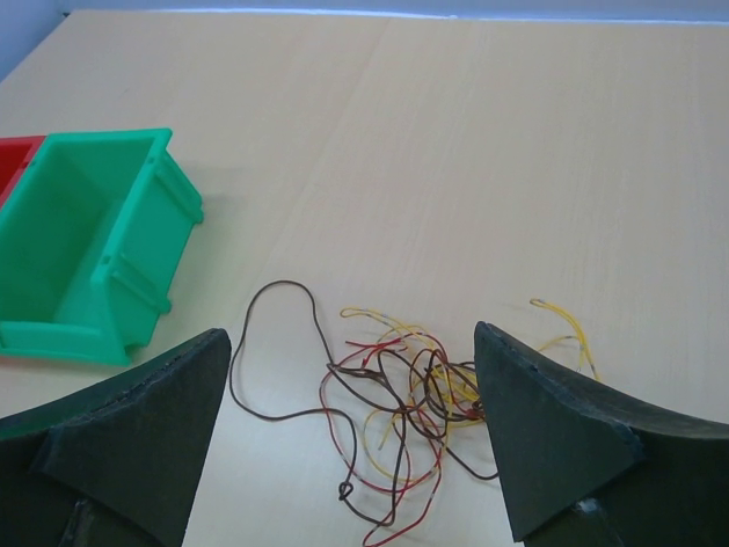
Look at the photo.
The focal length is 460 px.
### Next: the spot at pixel x=310, y=503 or the spot at pixel x=440, y=282, which is closer to the camera?
spot at pixel x=310, y=503

### Can you measure the spot at pixel x=328, y=345 to the spot at pixel x=1, y=427 (millimetres)? Digits only.
262

### The spot at pixel x=328, y=345 — depth (millimetres)? Digits only.
329

### Estimate depth: the spot at pixel x=633, y=58. Measure in millimetres. Digits only.
418

### What's the distance from my viewpoint to the spot at pixel x=202, y=428 (millimetres)? Digits only.
124

### Distance of the spot at pixel x=1, y=427 from the lens (millimetres)? Digits only.
71

### How far away does the spot at pixel x=369, y=308 sit from the point where this was shot (millimetres)? Digits only.
338

